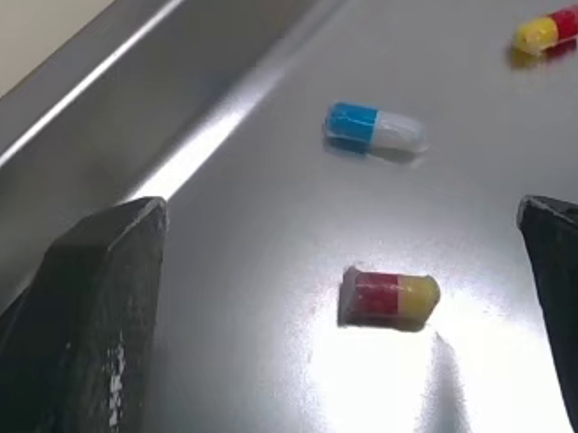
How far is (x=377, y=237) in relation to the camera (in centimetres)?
14.1

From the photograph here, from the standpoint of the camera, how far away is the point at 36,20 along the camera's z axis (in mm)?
167

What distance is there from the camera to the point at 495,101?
6.16 inches

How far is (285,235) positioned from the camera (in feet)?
0.464

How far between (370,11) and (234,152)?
52 millimetres

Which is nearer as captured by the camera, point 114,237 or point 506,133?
point 114,237

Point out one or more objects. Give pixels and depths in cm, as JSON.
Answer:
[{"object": "blue-white capsule", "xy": [375, 129], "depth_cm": 14.8}]

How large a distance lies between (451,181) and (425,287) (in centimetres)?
2.8

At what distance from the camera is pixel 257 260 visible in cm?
13.9

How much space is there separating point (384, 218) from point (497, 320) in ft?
0.096

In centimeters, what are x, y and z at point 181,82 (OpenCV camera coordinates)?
(-2.3, -2.9, 14.9)

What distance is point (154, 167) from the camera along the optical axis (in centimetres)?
14.7

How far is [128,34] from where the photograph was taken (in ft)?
0.451

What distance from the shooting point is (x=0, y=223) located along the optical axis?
128 mm

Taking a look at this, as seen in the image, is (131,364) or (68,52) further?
(68,52)

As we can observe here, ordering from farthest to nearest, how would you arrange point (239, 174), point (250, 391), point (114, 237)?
1. point (239, 174)
2. point (250, 391)
3. point (114, 237)

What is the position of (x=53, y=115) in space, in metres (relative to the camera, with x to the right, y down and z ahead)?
(-0.044, -0.019, 0.129)
